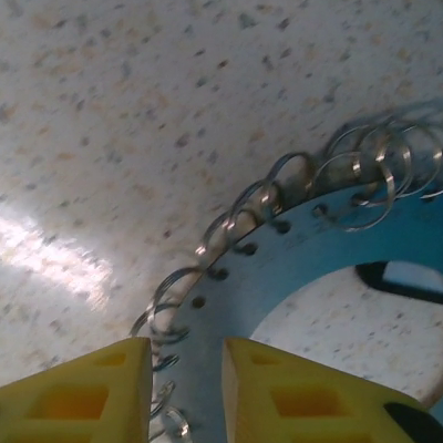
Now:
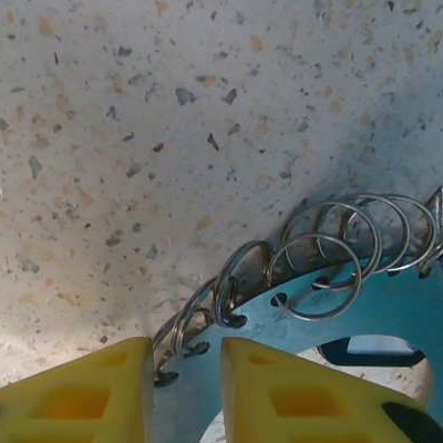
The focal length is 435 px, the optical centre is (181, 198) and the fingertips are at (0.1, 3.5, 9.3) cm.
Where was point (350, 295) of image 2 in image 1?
[385, 211]
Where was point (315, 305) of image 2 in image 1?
[354, 218]
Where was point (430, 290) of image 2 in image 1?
out of view
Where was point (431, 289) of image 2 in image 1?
out of view
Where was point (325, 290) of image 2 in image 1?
[362, 207]
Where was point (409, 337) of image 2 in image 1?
out of view
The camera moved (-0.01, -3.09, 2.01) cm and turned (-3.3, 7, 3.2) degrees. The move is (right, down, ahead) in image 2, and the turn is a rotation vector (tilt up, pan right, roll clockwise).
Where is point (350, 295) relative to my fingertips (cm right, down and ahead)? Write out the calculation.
Same point in image 1: (385, 211)
Lens distortion: small
Without the rotation = (385, 211) rotated by (3.3, -7, -3.2) degrees = (323, 176)
Shift in y = 176 − 295 = -119 px
Pixels from centre = 176 − 198 = -22 px
Depth = (focal length × move down − pixels from centre × move ahead) ÷ shift = (435 × (-3.09) − (-22) × 2.01) ÷ (-119) = (-1344.15 − (-44.22)) ÷ (-119) = -1299.93 ÷ (-119) = 10.9 cm
Right of the camera = (x − centre x) × depth ÷ focal length = (350 − 181) × 10.9 ÷ 435 = 4.2 cm
Down from the camera = (y − centre y) × depth ÷ focal length = (295 − 198) × 10.9 ÷ 435 = 2.4 cm
Offset = (right, down, depth) − fingertips = (4.2, 2.4, 10.9) − (0.1, 3.5, 9.3) = (4.1, -1.1, 1.6) cm
Between the fingers? no
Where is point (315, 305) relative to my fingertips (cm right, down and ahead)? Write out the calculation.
Same point in image 1: (354, 218)
Lens distortion: small
Without the rotation = (354, 218) rotated by (3.3, -7, -3.2) degrees = (295, 185)
Shift in y = 185 − 305 = -120 px
Pixels from centre = 185 − 198 = -13 px
Depth = (focal length × move down − pixels from centre × move ahead) ÷ shift = (435 × (-3.09) − (-13) × 2.01) ÷ (-120) = (-1344.15 − (-26.13)) ÷ (-120) = -1318.02 ÷ (-120) = 11.0 cm
Right of the camera = (x − centre x) × depth ÷ focal length = (315 − 181) × 11.0 ÷ 435 = 3.4 cm
Down from the camera = (y − centre y) × depth ÷ focal length = (305 − 198) × 11.0 ÷ 435 = 2.7 cm
Offset = (right, down, depth) − fingertips = (3.4, 2.7, 11.0) − (0.1, 3.5, 9.3) = (3.3, -0.8, 1.7) cm
Between the fingers? no
